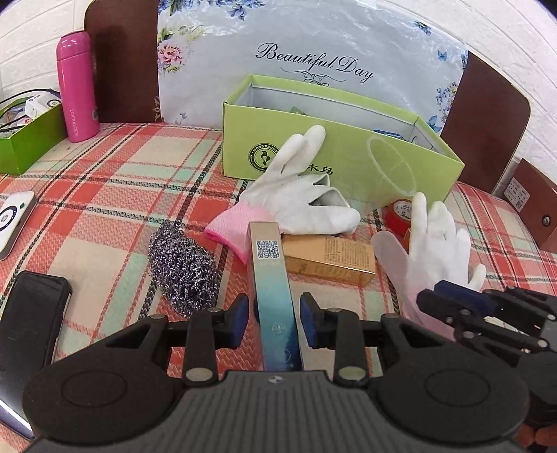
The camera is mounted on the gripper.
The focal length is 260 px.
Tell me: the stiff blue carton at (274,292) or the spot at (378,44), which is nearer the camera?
The stiff blue carton at (274,292).

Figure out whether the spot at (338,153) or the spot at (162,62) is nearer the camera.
The spot at (338,153).

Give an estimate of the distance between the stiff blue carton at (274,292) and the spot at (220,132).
0.306 m.

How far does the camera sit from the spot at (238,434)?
0.041 m.

